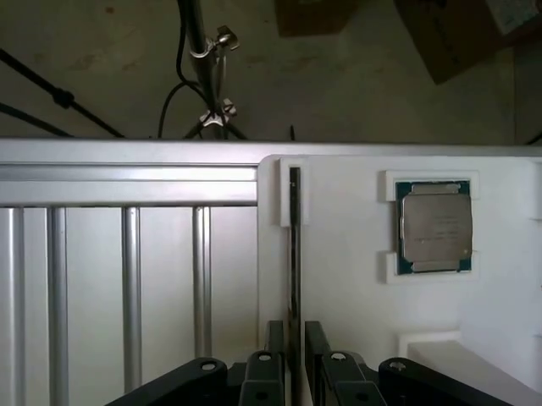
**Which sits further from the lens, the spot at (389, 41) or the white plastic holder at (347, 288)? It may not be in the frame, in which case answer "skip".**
The spot at (389, 41)

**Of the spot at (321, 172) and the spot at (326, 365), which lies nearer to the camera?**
The spot at (326, 365)

